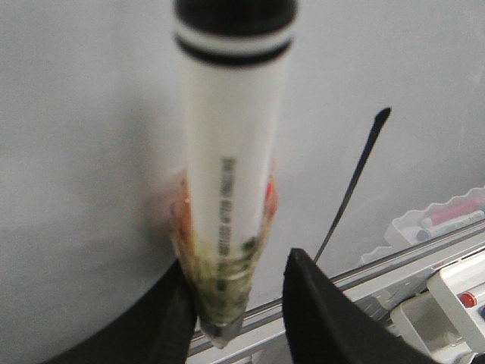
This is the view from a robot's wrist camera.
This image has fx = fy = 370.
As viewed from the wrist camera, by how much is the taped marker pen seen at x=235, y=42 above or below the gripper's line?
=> 7.0 centimeters up
